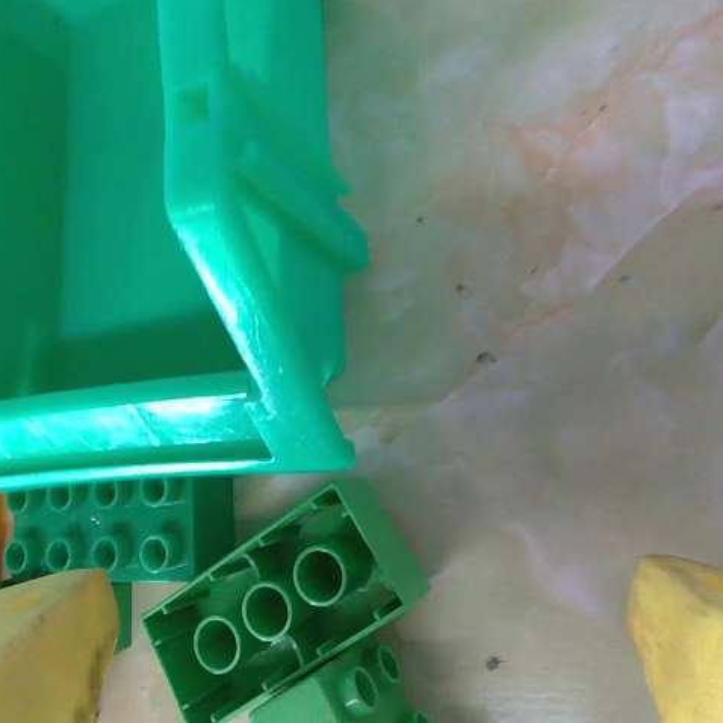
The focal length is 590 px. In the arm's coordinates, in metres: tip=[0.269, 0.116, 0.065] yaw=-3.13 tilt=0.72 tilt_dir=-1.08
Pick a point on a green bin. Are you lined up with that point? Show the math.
Green bin: at (115, 242)
Spot straight below the gripper: (455, 548)
Offset right in the image ≈ -0.105 m
Offset up in the image ≈ 0.094 m
Image right, in the arm's axes = (cos(yaw), sin(yaw)) = (cos(-3.13), sin(-3.13)) = (-1.000, -0.012)
Image up, in the arm's axes = (-sin(yaw), cos(yaw)) = (0.012, -1.000)
Move = offset right × image right + offset up × image up = -0.105 × (-1.000, -0.012) + 0.094 × (0.012, -1.000) = (0.106, -0.093) m
Target = tip + move = (0.269, 0.116) + (0.106, -0.093) = (0.375, 0.023) m
Distance to move = √(0.106² + (-0.093)²) = 0.141 m
Lined up (within 0.02 m)? 0.141 ≥ 0.02, so no
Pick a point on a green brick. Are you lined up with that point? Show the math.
Green brick: at (330, 572)
Spot straight below the gripper: (455, 548)
Offset right in the image ≈ -0.025 m
Offset up in the image ≈ -0.004 m
Image right, in the arm's axes = (cos(yaw), sin(yaw)) = (cos(-3.13), sin(-3.13)) = (-1.000, -0.012)
Image up, in the arm's axes = (-sin(yaw), cos(yaw)) = (0.012, -1.000)
Move = offset right × image right + offset up × image up = -0.025 × (-1.000, -0.012) + (-0.004) × (0.012, -1.000) = (0.025, 0.004) m
Target = tip + move = (0.269, 0.116) + (0.025, 0.004) = (0.294, 0.120) m
Distance to move = √(0.025² + 0.004²) = 0.025 m
Lined up (within 0.02 m)? 0.025 ≥ 0.02, so no
